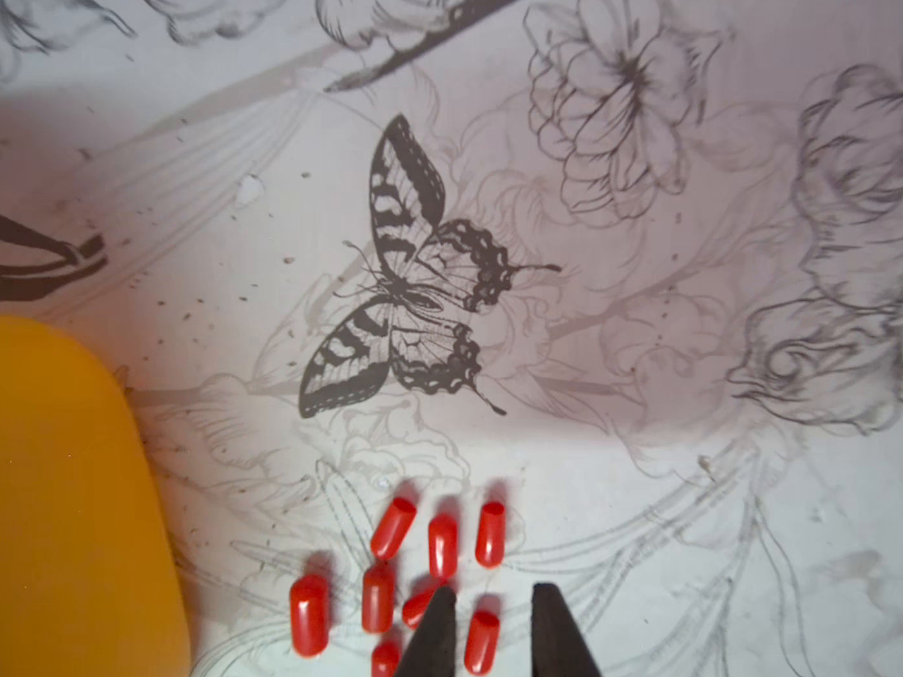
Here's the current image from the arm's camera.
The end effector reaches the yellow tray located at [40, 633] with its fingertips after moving 10.1 cm left, 0.5 cm down and 0.3 cm back.
